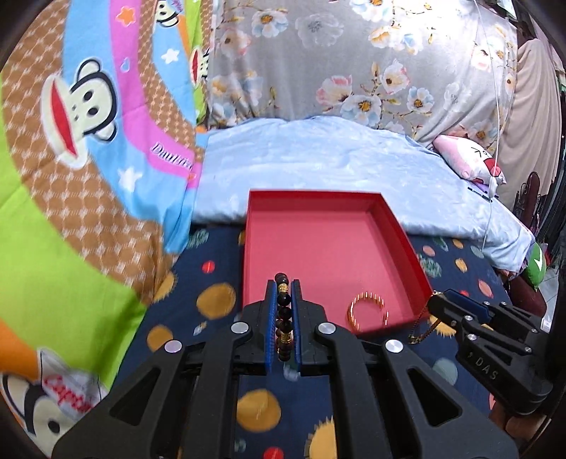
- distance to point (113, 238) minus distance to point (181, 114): -27.4 centimetres
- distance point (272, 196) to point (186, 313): 23.1 centimetres
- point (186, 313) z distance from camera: 25.5 centimetres
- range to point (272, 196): 36.7 centimetres
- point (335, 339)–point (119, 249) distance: 32.4 centimetres
